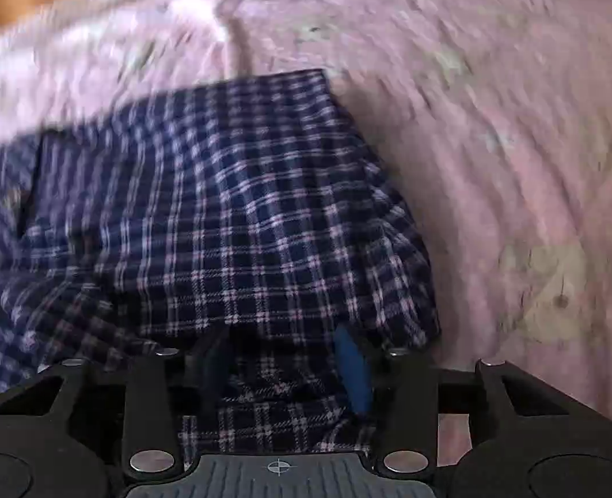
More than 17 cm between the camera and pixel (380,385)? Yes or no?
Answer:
no
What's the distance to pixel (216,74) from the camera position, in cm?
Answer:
About 26 cm.
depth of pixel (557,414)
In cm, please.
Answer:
Roughly 7 cm.
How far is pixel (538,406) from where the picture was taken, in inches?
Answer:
Depth: 3 in.
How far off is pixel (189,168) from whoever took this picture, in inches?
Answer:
I'd estimate 8 in.
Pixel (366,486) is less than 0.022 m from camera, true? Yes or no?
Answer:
no
